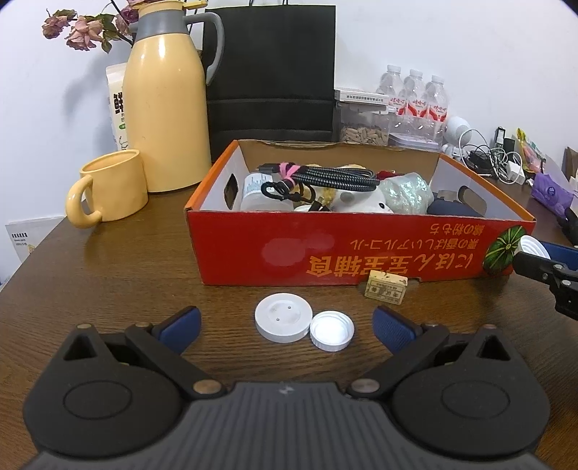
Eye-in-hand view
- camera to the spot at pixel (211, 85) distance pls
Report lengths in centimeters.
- About 44.2 cm.
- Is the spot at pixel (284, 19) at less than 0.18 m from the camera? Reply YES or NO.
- NO.
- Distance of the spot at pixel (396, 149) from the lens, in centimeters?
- About 37.3 cm.
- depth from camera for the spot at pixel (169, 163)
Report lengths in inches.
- About 14.3 in.
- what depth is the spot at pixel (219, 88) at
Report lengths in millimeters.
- About 447 mm.
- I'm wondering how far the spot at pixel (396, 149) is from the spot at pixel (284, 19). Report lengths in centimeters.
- About 32.2 cm.
